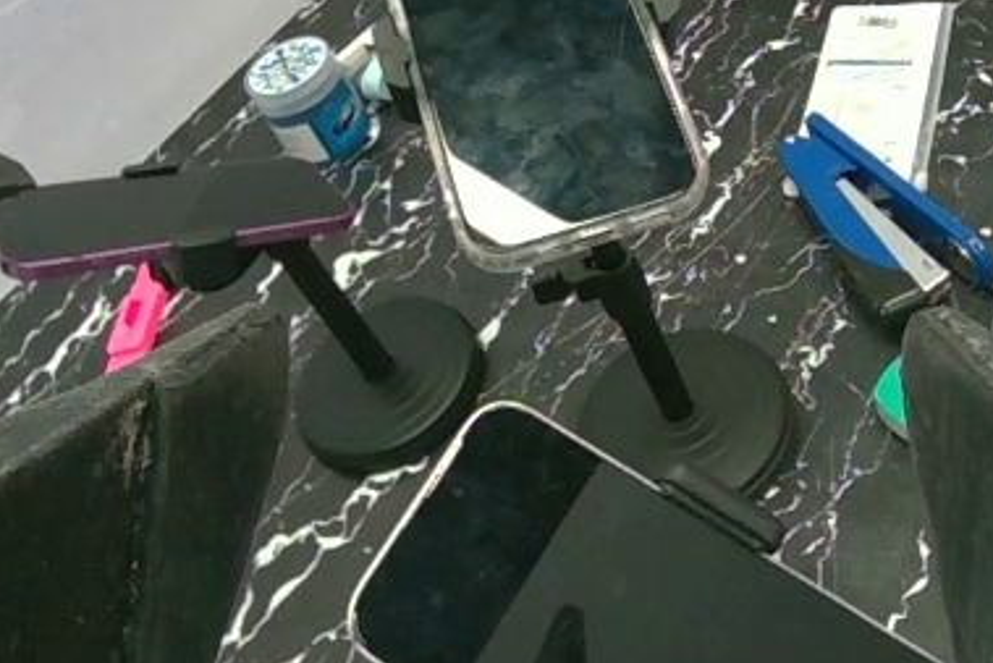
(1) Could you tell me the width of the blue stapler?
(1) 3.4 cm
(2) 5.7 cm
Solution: 2
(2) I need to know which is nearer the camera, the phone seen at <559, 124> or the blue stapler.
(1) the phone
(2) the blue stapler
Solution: 1
